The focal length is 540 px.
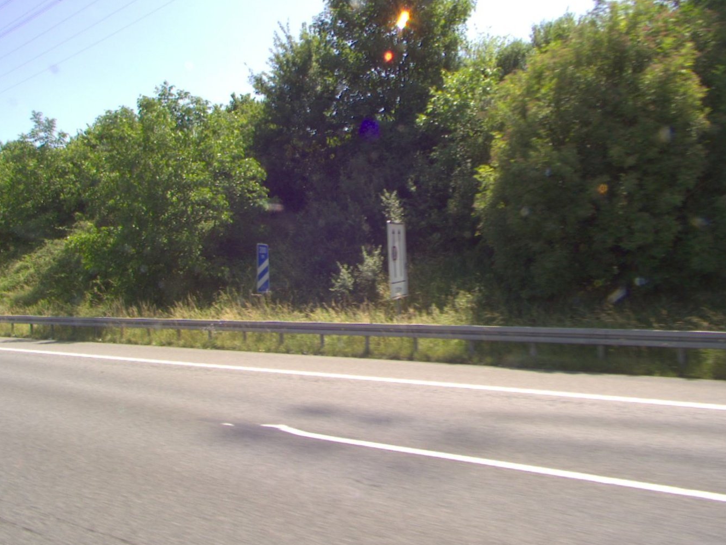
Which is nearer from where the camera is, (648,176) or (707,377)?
(707,377)

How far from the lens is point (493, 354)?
12.4 m

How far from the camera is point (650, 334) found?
1084 centimetres

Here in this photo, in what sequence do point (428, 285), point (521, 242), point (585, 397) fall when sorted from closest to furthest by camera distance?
1. point (585, 397)
2. point (521, 242)
3. point (428, 285)

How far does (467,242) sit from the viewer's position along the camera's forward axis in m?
18.8

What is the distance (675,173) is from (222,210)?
15798 millimetres

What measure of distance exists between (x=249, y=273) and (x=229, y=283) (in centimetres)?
118

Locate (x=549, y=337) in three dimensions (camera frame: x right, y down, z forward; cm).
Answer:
(392, 133, 1168)

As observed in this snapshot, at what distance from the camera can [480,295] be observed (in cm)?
1634

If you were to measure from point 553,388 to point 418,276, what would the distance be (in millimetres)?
9718

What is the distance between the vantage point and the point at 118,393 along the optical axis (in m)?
8.08

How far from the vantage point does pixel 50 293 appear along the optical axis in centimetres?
2470

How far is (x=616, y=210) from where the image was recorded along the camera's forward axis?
1398 cm

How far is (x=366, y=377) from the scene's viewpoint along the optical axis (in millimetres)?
9856

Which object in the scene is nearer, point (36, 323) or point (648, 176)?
point (648, 176)

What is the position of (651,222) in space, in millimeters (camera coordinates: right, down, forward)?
(6990, -1159, 13690)

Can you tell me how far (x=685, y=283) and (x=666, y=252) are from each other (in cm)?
96

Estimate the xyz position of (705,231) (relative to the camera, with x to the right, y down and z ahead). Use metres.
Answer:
(8.15, -0.92, 13.56)

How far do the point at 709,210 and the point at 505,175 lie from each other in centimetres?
488

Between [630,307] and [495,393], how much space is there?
26.6 feet

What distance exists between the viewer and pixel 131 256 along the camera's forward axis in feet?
71.3

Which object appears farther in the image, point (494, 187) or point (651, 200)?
point (494, 187)

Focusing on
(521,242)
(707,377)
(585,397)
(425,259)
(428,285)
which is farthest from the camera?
(425,259)
